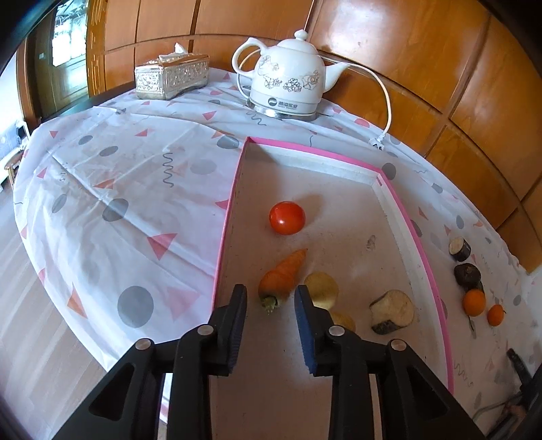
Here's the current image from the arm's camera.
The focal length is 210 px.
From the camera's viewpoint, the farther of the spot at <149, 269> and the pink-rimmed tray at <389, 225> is the pink-rimmed tray at <389, 225>.
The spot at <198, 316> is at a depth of 12.7cm.
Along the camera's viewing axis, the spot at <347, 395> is 4.4cm out.
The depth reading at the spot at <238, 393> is 9.9cm.
